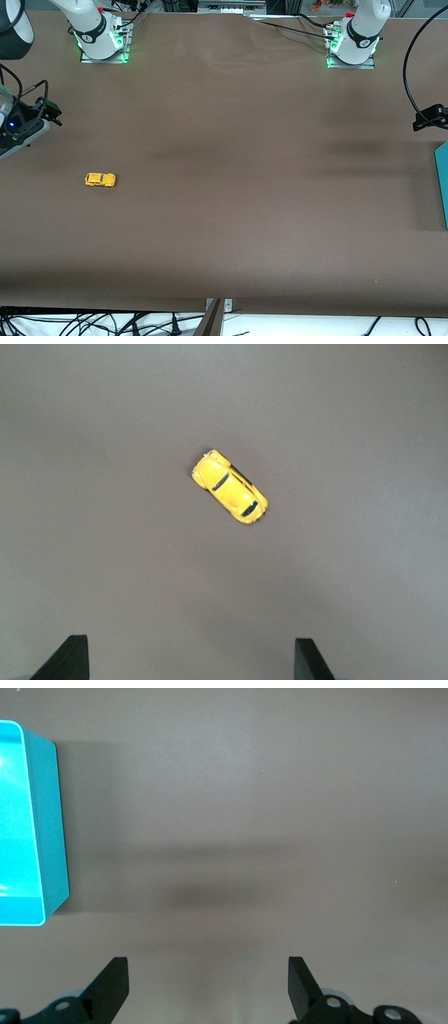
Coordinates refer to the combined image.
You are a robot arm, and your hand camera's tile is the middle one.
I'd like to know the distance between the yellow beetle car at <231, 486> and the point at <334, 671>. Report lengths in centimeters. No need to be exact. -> about 32 centimeters
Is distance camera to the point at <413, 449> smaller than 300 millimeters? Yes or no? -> no
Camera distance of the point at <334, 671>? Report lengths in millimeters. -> about 514 millimeters
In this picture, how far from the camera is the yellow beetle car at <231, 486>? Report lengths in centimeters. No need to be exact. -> about 43 centimeters
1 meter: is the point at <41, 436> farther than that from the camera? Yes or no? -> no
